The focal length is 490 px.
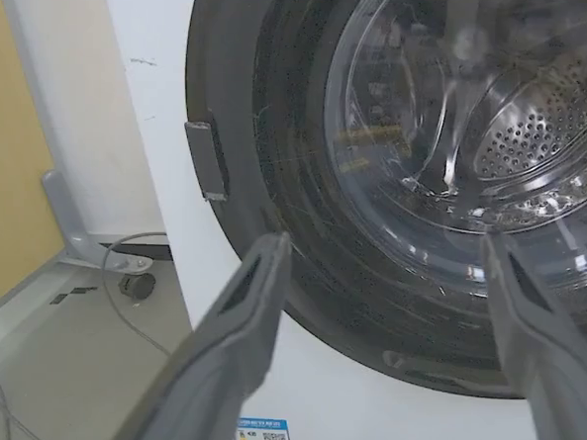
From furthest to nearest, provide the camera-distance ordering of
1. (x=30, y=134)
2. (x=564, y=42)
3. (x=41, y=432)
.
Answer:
(x=30, y=134), (x=41, y=432), (x=564, y=42)

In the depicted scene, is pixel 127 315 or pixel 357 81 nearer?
pixel 357 81

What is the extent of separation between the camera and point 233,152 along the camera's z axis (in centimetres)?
38.0

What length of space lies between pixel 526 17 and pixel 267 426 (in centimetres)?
49.7

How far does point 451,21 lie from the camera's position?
347mm

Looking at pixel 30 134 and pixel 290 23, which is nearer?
pixel 290 23

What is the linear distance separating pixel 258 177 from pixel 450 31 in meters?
0.186

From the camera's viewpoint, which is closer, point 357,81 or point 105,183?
point 357,81

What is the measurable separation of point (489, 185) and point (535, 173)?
0.136 ft

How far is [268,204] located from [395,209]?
11.5cm

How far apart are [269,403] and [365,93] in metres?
0.354

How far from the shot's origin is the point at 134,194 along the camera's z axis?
111.7 centimetres

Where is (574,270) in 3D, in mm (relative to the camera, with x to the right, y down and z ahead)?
(248, 46, 394)

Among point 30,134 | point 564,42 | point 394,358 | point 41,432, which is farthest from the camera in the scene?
point 30,134

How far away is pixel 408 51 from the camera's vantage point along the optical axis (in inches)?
14.43

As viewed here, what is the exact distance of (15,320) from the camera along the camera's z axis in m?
1.056

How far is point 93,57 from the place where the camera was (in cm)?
98.4

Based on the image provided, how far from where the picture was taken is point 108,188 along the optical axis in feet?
3.689

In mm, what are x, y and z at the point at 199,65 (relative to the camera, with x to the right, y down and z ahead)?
(-64, -107, 353)

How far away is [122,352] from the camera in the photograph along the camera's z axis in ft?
3.085

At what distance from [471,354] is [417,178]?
0.165 m

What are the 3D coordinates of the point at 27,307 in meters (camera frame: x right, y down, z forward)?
(-0.526, 0.175, 1.082)

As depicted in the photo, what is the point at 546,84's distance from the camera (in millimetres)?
357
